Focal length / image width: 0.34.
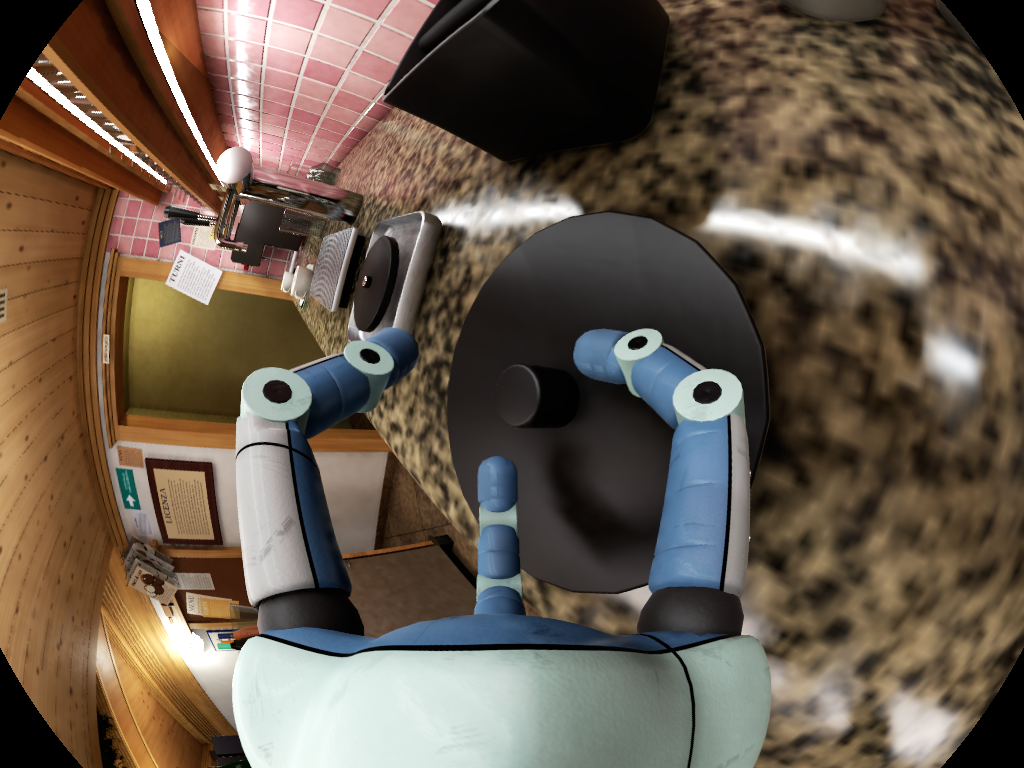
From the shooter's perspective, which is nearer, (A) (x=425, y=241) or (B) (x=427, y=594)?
(A) (x=425, y=241)

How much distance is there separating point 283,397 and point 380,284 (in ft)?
1.004

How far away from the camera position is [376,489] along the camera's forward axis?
8.144 ft

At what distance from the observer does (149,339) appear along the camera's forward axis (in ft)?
6.007

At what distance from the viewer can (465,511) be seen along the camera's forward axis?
254 mm

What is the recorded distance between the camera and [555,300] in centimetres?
16.9

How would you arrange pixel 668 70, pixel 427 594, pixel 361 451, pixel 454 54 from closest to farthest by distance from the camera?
pixel 454 54 → pixel 668 70 → pixel 427 594 → pixel 361 451

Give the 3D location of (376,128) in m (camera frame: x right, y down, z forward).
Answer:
(-0.353, -0.666, 0.686)

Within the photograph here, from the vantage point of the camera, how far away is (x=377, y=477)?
245.7 cm

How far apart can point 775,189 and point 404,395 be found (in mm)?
344

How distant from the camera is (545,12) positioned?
0.089 meters

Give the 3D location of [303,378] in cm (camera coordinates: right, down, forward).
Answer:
(-5.1, -0.1, 7.5)

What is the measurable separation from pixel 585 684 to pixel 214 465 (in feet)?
8.267

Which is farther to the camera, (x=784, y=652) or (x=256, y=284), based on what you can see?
(x=256, y=284)

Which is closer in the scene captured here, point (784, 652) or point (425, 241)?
point (784, 652)

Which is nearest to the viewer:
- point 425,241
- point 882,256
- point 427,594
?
point 882,256

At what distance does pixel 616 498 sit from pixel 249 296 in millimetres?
3392

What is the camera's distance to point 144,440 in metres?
1.214

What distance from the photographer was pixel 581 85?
0.420 feet

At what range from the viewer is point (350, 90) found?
538mm

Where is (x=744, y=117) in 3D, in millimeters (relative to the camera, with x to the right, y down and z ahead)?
(123, -141, 115)

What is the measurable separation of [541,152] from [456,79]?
92 millimetres

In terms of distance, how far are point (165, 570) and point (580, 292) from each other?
9.889ft
